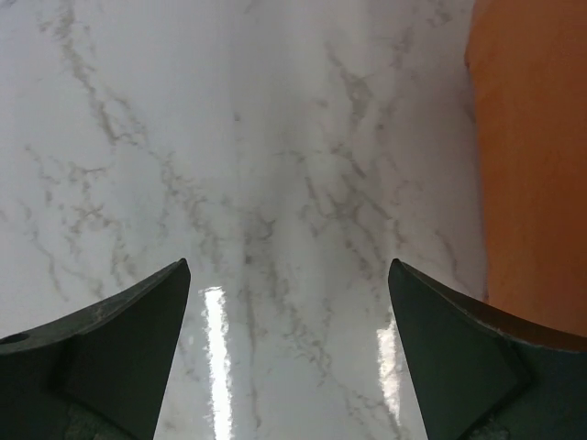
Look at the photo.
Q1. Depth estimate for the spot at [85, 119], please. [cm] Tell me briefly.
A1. Close to 21 centimetres.

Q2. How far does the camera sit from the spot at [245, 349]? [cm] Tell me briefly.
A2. About 21 centimetres.

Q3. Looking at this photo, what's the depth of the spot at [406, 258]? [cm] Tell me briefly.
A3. Looks like 20 centimetres.

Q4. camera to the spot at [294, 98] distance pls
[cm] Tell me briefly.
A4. Its depth is about 21 centimetres.

